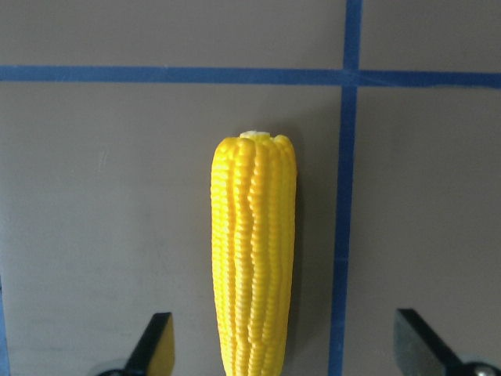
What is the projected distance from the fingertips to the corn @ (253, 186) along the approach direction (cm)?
3.2
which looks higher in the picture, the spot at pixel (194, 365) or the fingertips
the fingertips
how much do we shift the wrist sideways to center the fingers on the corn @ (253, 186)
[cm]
left: 1.2
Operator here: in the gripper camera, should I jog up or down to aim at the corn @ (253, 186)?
up
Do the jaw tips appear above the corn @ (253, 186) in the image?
no
